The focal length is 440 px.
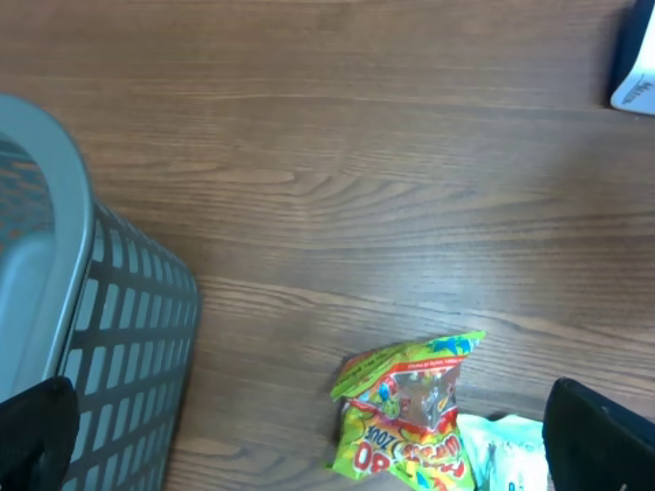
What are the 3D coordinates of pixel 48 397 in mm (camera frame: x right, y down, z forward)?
(-49, 27, 75)

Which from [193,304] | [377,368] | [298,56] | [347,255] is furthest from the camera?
[298,56]

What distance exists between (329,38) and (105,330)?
0.406 meters

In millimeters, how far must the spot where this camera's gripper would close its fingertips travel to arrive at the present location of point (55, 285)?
145

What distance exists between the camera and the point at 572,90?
1.528 ft

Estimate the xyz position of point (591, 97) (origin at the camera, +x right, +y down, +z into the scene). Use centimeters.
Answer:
(26.8, -15.1, 46.2)

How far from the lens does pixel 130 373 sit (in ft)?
0.957

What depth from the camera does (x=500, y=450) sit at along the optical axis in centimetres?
37.7

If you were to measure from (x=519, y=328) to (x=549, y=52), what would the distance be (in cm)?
29.0

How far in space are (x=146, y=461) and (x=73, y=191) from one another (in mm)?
264

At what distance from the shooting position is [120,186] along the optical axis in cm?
49.9

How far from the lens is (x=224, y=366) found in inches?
17.76

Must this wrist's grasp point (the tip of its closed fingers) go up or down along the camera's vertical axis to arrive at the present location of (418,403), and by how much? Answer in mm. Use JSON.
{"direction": "down", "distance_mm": 101}

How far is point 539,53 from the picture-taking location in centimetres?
47.7

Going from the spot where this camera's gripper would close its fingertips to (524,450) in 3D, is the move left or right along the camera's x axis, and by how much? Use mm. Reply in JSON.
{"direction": "right", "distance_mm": 168}

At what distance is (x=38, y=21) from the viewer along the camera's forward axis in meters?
0.556

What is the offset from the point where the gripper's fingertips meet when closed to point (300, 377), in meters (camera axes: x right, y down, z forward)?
(-0.021, 0.097, 0.346)

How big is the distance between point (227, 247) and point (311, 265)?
9.4cm

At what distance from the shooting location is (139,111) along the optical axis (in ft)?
1.688

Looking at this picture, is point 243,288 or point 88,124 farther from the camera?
point 88,124

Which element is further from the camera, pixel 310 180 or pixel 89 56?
pixel 89 56

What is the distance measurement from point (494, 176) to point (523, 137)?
52mm

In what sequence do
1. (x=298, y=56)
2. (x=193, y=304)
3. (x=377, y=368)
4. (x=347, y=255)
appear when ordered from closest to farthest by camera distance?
(x=377, y=368), (x=193, y=304), (x=347, y=255), (x=298, y=56)

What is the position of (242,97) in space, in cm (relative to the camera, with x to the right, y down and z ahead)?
(-9.8, -17.0, 50.4)

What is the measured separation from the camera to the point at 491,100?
473 millimetres

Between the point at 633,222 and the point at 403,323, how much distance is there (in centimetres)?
24.0
